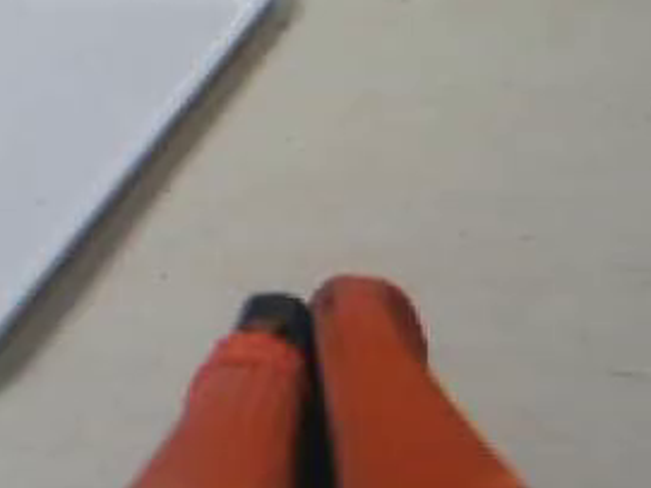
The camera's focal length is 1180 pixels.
Which object lies further away from the lens, pixel (30, 82) or pixel (70, 229)?
Pixel (30, 82)
need distance pixel (635, 270) to pixel (647, 138)
(Unit: meters)
0.063 metres
What's the length of the vector from pixel (387, 280) to pixel (94, 431), in meters?
0.101 metres
How far is pixel (647, 138) from where the picture was taken, in meters?
0.410 metres
Measure the straight-line distance from pixel (70, 229) to pixel (253, 426). (Unit: meters)
0.341 metres
Pixel (253, 426): more than 0.05 metres from the lens or not? (Y/N)
Y
I'd like the distance from the camera to pixel (94, 431). (Unit: meters)
0.363 metres
